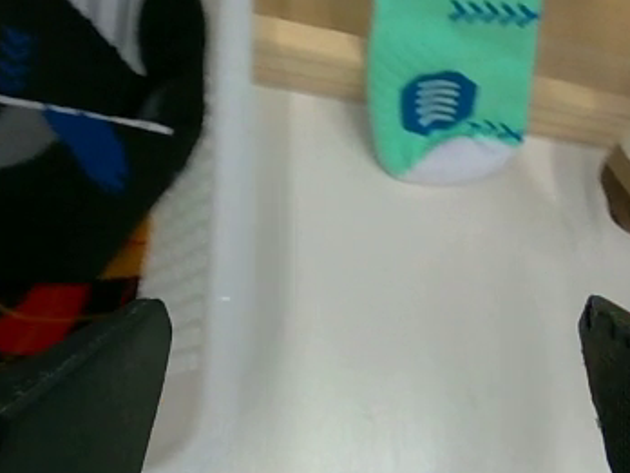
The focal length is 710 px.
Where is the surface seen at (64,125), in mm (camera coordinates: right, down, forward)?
(-108, -48, 313)

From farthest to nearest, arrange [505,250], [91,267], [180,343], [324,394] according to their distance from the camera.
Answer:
1. [505,250]
2. [324,394]
3. [91,267]
4. [180,343]

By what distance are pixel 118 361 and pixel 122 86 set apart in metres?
0.24

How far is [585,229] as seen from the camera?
0.47 metres

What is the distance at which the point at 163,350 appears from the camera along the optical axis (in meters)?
0.15

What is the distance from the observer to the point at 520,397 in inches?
16.79

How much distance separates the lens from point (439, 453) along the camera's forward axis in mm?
403

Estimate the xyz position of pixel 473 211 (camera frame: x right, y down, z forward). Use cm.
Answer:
(10.1, -1.6, 44.7)

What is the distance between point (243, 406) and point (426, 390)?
0.11m

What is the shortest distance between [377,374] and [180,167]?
169 millimetres

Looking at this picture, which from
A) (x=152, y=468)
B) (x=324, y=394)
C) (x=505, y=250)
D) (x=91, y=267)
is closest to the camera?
(x=152, y=468)

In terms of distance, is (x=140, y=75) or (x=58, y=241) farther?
(x=140, y=75)

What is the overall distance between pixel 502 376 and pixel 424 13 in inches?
8.59

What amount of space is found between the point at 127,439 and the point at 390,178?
0.32 metres

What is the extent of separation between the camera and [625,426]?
12.0 cm

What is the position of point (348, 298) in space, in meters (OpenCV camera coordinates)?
(0.020, 0.035, 0.409)

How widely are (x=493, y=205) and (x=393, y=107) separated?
10.3 cm

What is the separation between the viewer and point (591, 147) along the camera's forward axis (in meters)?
0.49

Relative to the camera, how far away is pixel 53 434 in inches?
3.99

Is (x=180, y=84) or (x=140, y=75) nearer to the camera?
(x=180, y=84)

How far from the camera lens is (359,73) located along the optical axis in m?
0.40

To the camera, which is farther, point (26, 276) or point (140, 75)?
point (140, 75)

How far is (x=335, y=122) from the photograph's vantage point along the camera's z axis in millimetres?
432
